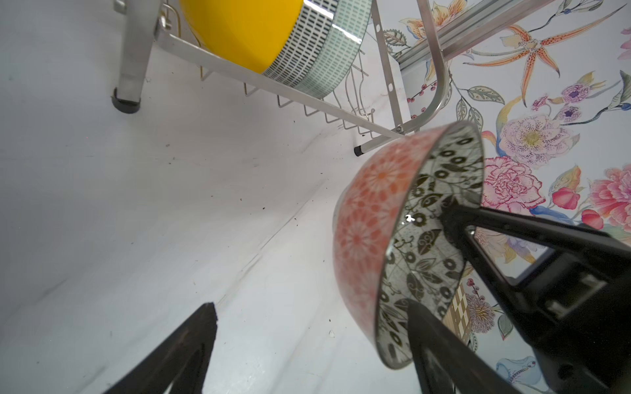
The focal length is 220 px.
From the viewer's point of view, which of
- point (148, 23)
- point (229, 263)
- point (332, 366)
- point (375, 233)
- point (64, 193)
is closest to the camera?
point (375, 233)

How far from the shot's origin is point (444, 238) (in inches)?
6.26

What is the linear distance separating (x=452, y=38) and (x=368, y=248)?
763mm

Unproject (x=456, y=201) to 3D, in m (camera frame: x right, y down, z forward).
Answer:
(0.099, 0.006, 0.151)

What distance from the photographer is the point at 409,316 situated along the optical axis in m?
0.094

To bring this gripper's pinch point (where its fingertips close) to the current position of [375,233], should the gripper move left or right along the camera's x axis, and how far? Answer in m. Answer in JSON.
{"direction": "right", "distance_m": 0.025}

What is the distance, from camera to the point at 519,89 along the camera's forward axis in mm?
529

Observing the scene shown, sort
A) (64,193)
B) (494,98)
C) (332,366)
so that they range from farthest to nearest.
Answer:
(494,98), (332,366), (64,193)

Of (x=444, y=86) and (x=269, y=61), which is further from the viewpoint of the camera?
(x=444, y=86)

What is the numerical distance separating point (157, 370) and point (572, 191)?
2.380ft

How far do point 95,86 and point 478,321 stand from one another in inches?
32.36

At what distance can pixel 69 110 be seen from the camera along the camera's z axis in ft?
0.472

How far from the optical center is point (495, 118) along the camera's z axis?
559 millimetres

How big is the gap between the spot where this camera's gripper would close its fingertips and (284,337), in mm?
150

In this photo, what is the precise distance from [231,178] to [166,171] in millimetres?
53

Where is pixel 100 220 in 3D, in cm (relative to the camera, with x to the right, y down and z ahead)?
(-13.7, 1.7, 14.3)

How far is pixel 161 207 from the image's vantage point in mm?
168

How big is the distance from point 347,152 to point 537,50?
538 millimetres

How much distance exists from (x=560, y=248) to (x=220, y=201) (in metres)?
0.232

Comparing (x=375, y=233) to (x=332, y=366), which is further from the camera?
(x=332, y=366)

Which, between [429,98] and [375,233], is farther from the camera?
[429,98]

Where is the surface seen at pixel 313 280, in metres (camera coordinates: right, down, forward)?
(0.001, 0.096, 0.258)

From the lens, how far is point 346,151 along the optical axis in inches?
14.29

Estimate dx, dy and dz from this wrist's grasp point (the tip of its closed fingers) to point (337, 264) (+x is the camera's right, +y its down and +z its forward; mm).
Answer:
(13, -19, 11)

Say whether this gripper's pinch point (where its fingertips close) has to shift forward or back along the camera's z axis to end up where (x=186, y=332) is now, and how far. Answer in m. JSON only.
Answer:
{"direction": "back", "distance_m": 0.019}

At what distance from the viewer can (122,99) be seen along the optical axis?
0.507ft

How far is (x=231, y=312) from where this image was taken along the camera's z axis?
7.38 inches
